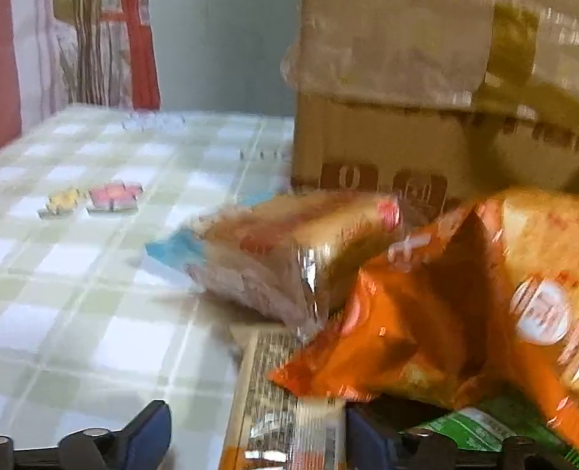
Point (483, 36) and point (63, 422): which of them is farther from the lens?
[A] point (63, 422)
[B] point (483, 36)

[B] point (483, 36)

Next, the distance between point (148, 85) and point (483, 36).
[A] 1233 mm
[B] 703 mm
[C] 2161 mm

[B] 703 mm

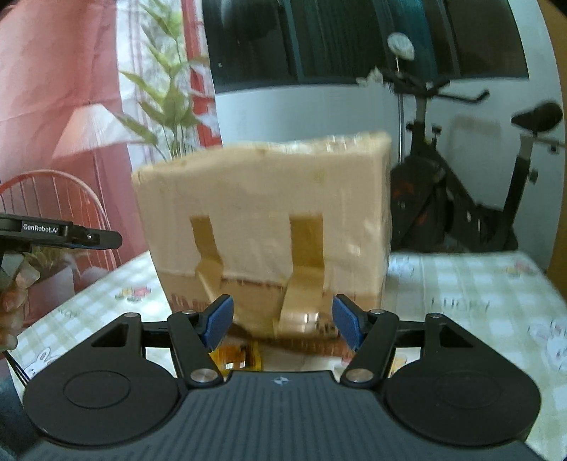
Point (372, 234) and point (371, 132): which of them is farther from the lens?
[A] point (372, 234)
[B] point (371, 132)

[B] point (371, 132)

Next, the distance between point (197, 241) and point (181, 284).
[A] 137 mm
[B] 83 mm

[B] 83 mm

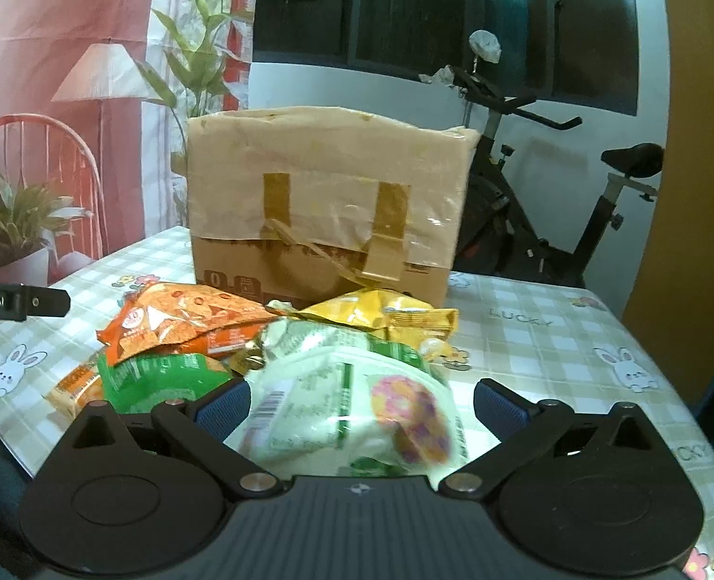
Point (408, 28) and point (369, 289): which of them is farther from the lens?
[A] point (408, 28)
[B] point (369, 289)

[A] point (408, 28)

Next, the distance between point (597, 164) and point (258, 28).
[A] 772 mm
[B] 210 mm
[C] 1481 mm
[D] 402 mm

[C] 1481 mm

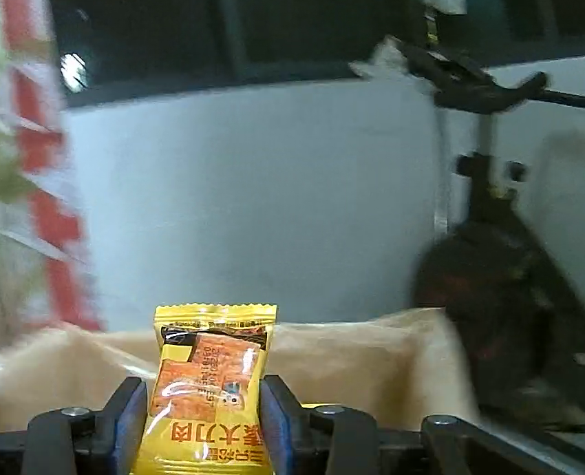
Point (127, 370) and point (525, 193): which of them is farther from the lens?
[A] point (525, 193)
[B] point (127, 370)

[A] point (525, 193)

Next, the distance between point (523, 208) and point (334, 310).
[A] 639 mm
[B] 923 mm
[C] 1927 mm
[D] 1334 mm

[A] 639 mm

